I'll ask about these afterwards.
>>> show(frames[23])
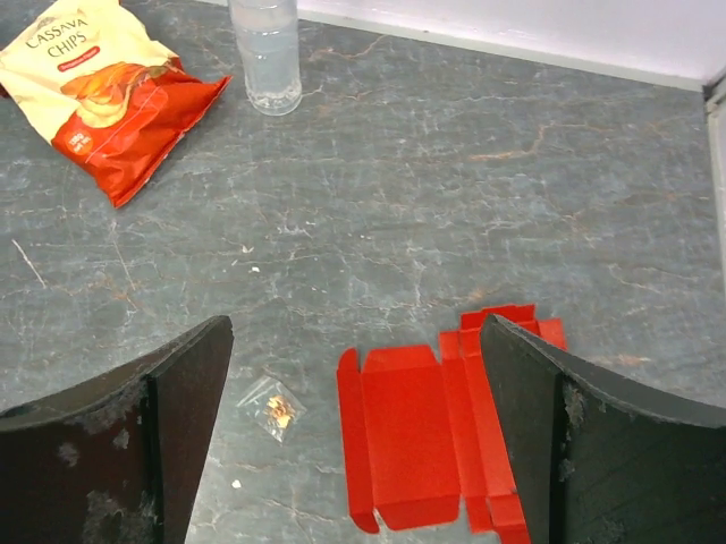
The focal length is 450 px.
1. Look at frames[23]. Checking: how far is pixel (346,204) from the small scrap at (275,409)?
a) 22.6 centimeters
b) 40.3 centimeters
a
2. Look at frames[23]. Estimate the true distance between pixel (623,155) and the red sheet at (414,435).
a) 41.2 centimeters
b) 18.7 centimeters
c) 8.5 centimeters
a
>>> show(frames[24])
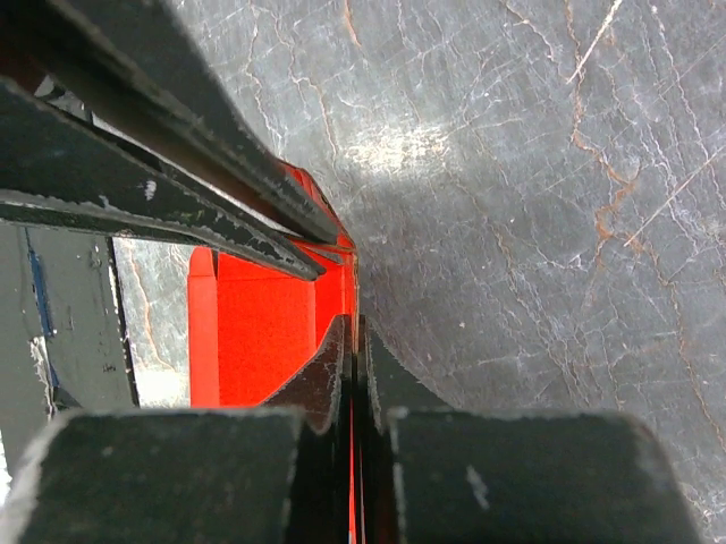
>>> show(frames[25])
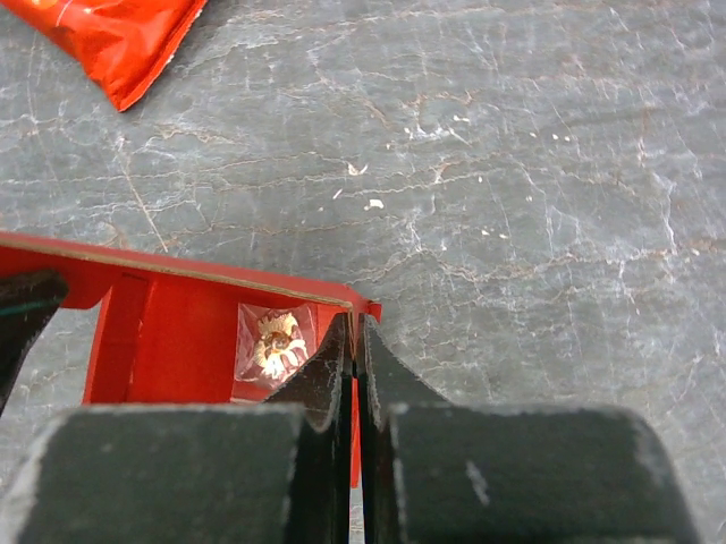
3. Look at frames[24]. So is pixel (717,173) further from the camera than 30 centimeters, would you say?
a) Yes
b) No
b
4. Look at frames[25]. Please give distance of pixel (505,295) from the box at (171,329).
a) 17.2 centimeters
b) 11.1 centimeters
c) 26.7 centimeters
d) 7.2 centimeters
a
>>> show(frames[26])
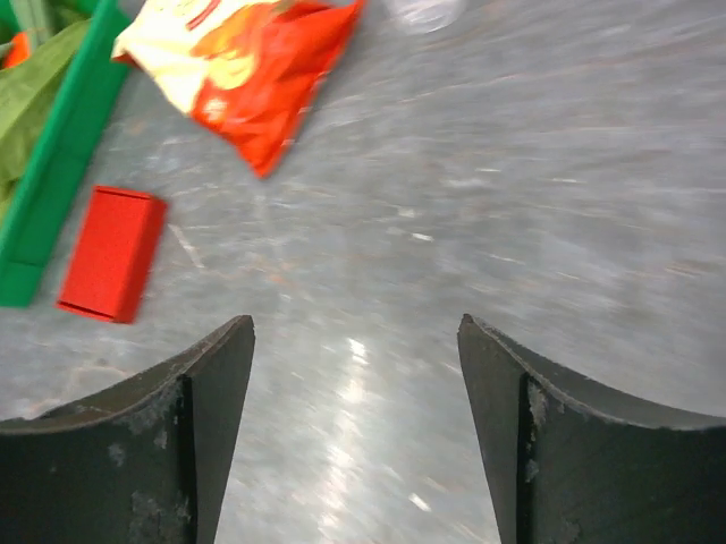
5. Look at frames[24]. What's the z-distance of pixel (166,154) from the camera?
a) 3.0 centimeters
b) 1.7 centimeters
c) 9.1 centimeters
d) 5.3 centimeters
c
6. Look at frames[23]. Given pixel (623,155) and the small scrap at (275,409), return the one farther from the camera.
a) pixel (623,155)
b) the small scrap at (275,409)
a
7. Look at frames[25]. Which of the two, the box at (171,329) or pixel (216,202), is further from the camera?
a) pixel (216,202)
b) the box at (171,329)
a
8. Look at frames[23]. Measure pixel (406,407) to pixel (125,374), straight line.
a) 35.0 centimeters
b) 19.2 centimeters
a
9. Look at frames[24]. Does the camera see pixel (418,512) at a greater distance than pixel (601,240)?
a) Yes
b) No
b
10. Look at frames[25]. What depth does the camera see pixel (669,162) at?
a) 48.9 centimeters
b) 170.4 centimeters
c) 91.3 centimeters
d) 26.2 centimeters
d
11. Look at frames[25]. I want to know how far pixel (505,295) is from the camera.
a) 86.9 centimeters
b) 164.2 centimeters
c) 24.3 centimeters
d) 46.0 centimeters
c
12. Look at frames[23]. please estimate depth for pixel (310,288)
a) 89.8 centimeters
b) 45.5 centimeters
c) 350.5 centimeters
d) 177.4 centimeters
b
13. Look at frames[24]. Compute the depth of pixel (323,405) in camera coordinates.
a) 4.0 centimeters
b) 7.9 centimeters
b
